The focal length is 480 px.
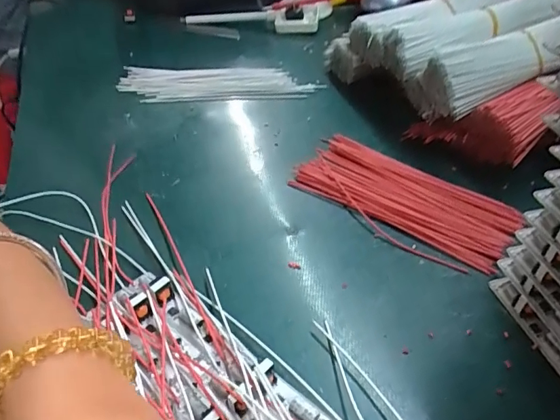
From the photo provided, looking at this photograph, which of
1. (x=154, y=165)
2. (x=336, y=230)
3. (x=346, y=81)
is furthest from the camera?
(x=346, y=81)

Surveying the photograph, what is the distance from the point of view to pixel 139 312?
0.829ft

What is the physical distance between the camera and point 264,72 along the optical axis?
44.8cm

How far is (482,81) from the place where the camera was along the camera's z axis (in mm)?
320

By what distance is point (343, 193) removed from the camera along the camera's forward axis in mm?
325

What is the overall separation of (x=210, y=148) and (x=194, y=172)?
28mm

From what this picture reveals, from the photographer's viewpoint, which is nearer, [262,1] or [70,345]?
[70,345]

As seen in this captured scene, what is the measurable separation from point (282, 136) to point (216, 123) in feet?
0.196

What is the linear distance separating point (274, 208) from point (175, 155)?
0.311ft

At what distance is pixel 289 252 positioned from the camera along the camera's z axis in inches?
11.46

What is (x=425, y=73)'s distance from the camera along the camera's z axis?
331 millimetres

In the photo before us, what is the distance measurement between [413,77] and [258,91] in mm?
146

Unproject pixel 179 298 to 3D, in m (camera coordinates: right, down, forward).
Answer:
(-0.056, 0.049, 0.267)

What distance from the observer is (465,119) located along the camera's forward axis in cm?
33.4

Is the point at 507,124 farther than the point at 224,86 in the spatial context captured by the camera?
No

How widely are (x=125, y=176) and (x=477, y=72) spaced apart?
25.2 centimetres

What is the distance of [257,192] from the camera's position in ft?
1.082

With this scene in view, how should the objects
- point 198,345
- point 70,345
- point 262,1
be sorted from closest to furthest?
1. point 70,345
2. point 198,345
3. point 262,1

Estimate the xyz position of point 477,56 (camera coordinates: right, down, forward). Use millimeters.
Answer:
(130, -101, 317)

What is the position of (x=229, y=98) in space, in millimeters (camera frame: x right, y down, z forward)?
(-46, -100, 431)

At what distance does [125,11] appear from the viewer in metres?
0.555

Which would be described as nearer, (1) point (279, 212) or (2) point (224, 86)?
(1) point (279, 212)

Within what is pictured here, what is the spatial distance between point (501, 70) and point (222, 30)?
0.323 meters
